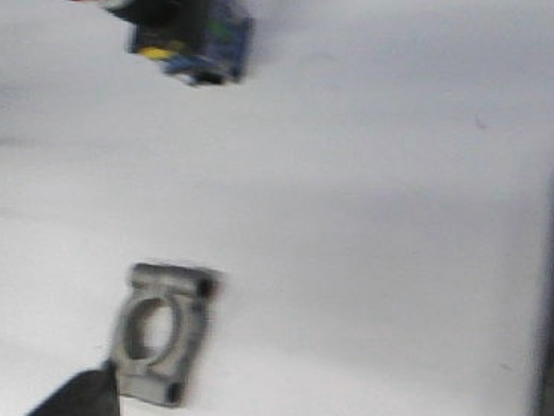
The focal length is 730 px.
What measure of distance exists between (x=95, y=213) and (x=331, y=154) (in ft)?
0.41

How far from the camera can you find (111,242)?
33.3cm

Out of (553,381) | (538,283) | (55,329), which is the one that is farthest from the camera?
(55,329)

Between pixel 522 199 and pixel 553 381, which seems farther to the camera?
pixel 522 199

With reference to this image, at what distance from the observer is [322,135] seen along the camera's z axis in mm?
287

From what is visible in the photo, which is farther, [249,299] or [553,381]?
[249,299]

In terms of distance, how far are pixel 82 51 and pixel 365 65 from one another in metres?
0.18

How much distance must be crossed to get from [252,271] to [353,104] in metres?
0.08

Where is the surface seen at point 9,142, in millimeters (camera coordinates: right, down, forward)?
(-143, -35, 403)

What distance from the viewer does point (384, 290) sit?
0.25 metres

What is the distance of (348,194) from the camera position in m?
0.27

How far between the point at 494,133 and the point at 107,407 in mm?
178

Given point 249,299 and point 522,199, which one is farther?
point 249,299

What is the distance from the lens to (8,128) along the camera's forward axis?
0.41 m

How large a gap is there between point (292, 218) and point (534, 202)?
0.09 m

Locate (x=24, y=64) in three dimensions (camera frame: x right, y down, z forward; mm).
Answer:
(-141, -80, 420)

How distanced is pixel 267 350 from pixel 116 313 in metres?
0.08

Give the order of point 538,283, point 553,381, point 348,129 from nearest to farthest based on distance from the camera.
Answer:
point 553,381, point 538,283, point 348,129

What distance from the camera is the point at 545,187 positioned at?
23.0 centimetres

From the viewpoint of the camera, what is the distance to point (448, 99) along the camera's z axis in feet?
0.85

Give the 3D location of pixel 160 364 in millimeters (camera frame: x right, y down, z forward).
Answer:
(-44, 60, 281)

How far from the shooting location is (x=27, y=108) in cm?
40.5

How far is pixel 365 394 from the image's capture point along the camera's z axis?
0.24m
